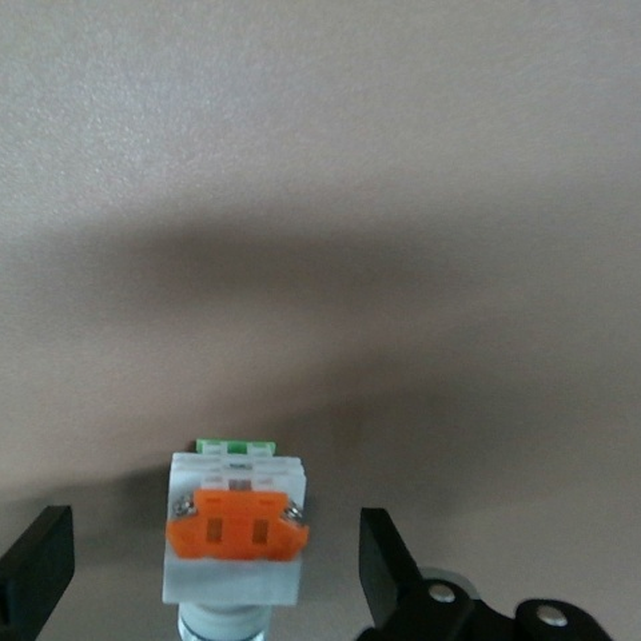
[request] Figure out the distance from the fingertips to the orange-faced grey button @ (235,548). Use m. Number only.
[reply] 0.026
